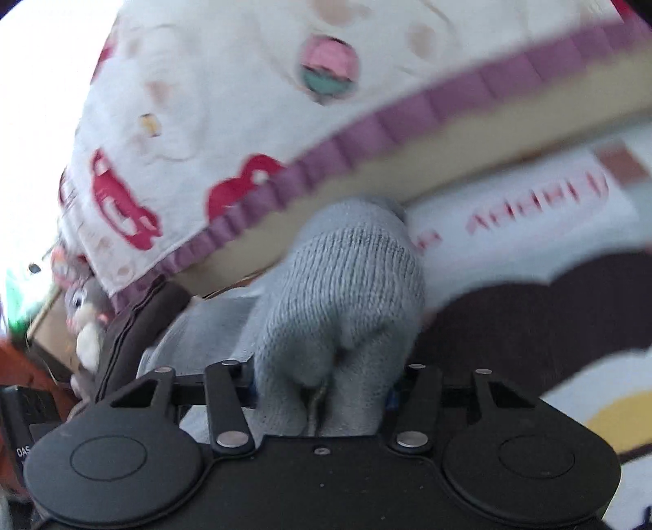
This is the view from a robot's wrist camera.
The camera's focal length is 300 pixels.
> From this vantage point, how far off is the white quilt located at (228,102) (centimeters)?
approximately 32.2 centimetres
